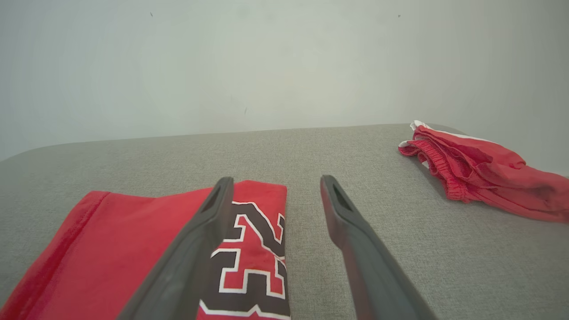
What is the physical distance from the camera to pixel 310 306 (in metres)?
0.172

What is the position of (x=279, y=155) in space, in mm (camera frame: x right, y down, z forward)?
(-7, -33, 356)

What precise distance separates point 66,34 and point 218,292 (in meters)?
0.741

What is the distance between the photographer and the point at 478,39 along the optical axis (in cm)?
51.2

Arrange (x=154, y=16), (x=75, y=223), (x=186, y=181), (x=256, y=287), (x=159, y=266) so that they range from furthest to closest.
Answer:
(x=154, y=16)
(x=186, y=181)
(x=75, y=223)
(x=256, y=287)
(x=159, y=266)

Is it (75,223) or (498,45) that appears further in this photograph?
(498,45)

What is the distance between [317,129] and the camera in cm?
45.8

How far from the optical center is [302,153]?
1.183ft

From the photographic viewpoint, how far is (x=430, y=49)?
52.6 centimetres

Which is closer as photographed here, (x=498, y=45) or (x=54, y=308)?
(x=54, y=308)

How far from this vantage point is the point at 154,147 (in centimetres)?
40.6

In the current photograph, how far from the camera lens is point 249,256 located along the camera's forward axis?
17.0 centimetres

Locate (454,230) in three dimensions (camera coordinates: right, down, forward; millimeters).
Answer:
(175, 57, 221)

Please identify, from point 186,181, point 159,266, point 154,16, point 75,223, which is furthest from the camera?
point 154,16

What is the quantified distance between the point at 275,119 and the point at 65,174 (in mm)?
462

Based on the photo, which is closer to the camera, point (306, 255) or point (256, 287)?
point (256, 287)

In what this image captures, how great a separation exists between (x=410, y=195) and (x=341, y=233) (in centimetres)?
22.5

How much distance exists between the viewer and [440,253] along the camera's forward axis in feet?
0.664

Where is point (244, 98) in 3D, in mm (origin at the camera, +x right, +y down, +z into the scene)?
(-107, -211, 595)

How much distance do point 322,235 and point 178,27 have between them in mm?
575

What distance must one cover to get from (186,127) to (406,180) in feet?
1.938

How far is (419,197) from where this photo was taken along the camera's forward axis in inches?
10.31

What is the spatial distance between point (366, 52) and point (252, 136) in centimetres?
36.0
